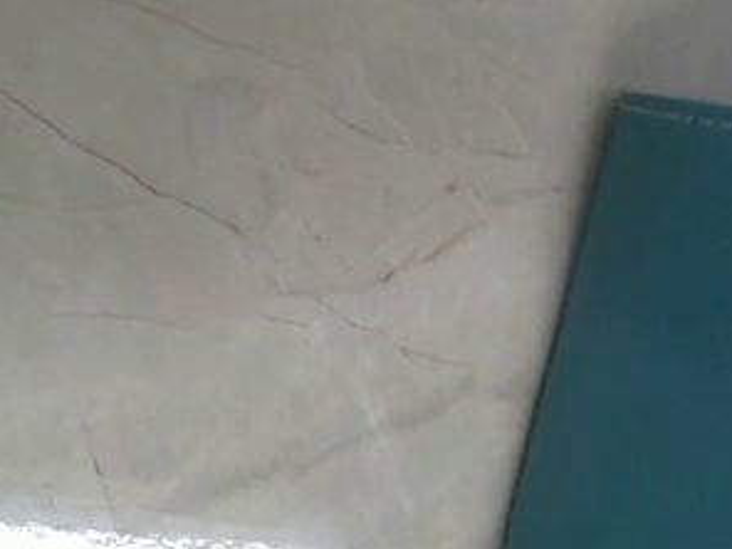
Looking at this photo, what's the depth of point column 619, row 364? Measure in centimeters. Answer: 17.8
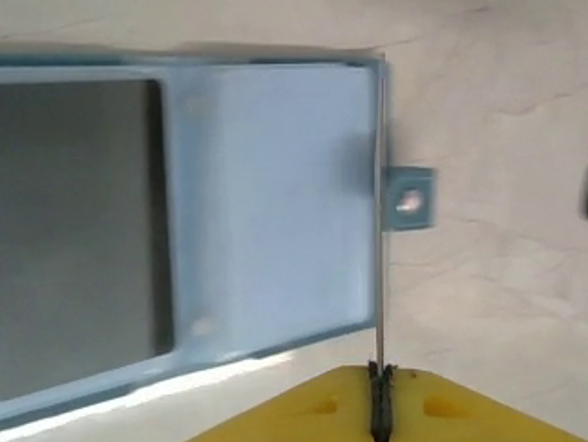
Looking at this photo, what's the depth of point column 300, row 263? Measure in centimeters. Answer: 25.5
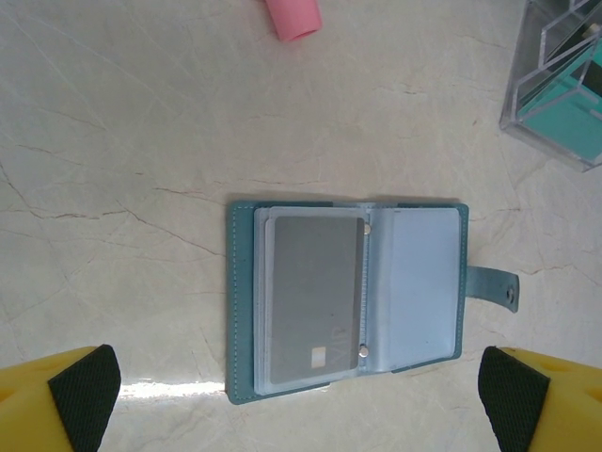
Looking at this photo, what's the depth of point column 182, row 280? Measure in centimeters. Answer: 17.7
